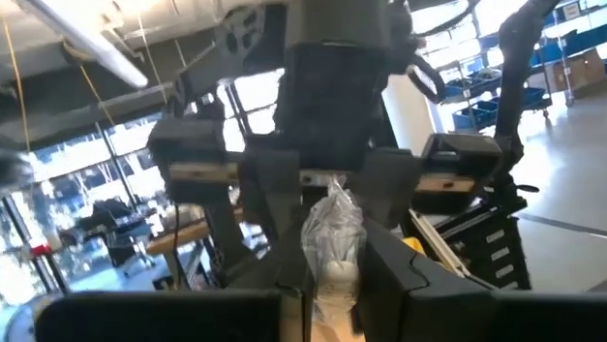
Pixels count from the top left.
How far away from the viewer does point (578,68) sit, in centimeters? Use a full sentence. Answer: The distance from the camera to point (578,68) is 442.5 centimeters.
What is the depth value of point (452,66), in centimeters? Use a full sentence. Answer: The camera is separated from point (452,66) by 407.5 centimeters.
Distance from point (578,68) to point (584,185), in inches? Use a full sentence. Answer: The Euclidean distance from point (584,185) to point (578,68) measures 120.3 inches.
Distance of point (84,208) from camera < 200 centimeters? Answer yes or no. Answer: no
